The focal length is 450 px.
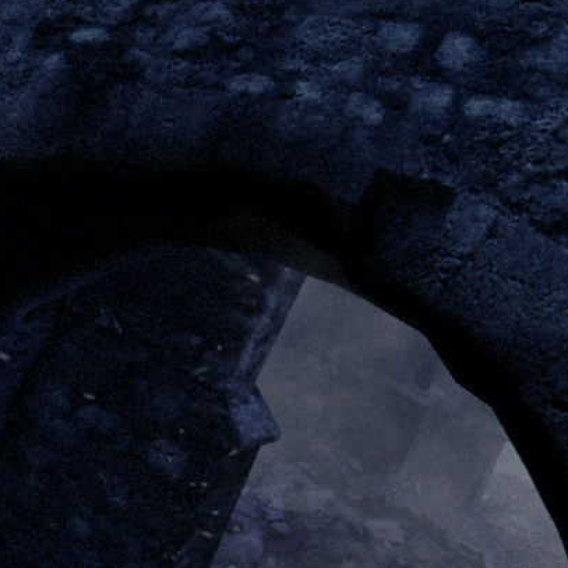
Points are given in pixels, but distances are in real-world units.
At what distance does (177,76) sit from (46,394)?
232 cm

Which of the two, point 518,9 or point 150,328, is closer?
point 518,9

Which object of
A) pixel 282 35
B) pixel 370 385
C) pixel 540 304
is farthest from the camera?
pixel 370 385

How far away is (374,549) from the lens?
519 cm

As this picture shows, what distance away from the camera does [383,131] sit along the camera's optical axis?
918 mm

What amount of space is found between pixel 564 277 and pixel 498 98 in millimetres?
383

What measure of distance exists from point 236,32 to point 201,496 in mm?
2203

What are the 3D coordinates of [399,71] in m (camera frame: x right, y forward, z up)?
(0.25, 0.93, 0.45)

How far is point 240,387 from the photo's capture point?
279 cm

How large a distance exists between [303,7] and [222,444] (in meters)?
2.08

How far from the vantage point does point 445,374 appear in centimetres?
1172

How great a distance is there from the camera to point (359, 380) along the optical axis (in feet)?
34.4

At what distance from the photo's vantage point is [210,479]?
2.45 meters

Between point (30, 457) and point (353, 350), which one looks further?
point (353, 350)

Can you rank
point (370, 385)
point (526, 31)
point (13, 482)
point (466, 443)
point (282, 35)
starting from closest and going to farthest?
point (526, 31) < point (282, 35) < point (13, 482) < point (370, 385) < point (466, 443)

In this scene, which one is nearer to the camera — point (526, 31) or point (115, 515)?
point (526, 31)

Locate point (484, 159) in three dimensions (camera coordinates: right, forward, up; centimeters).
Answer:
(39, 82, 24)

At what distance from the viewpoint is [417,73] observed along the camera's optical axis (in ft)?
3.02

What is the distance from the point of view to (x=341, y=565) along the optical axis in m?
4.93

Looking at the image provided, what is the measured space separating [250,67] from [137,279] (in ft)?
6.35

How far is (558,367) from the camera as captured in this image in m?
0.70

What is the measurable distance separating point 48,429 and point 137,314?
2.73 ft

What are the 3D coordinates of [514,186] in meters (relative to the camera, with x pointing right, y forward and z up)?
(0.43, 0.79, 0.18)
